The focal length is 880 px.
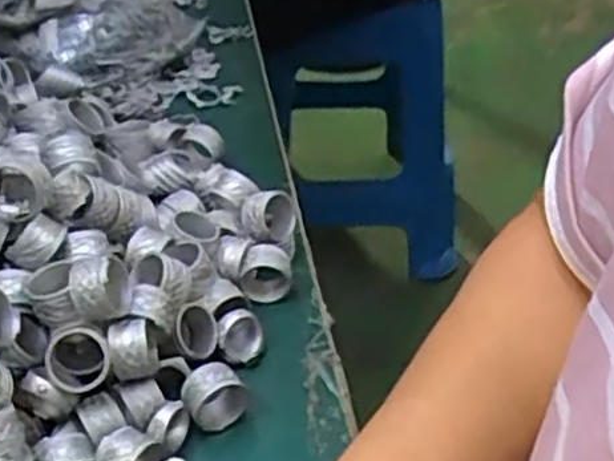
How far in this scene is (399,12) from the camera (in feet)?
4.011

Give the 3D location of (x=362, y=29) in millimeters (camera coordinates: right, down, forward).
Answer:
(73, -268, 1202)

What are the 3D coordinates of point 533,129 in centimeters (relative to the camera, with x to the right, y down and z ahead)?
(48.2, -21.4, 192.1)

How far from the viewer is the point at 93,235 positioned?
41.2 centimetres

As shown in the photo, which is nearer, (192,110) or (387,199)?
(192,110)

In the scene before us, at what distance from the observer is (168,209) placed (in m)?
0.489

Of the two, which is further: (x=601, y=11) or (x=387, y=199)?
(x=601, y=11)

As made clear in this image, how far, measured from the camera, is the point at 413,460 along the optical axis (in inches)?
11.33

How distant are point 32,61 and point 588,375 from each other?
46.7 centimetres

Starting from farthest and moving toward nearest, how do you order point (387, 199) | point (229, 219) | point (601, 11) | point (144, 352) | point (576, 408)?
point (601, 11)
point (387, 199)
point (229, 219)
point (144, 352)
point (576, 408)

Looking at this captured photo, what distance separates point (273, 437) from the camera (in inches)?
15.70

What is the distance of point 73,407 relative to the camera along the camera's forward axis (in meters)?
0.379

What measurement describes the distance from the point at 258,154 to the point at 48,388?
308 mm

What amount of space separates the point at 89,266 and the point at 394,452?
0.162m

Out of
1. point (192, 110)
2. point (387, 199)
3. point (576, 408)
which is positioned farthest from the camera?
point (387, 199)

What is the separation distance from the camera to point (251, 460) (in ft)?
1.268

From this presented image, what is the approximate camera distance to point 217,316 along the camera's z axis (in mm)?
436

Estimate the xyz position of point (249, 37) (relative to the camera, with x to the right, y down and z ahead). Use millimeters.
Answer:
(-45, -146, 676)

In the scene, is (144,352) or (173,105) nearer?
(144,352)

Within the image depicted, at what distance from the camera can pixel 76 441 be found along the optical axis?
0.366 metres

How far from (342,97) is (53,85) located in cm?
97.6

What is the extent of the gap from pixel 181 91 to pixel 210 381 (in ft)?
0.931

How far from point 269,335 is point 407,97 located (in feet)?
3.109
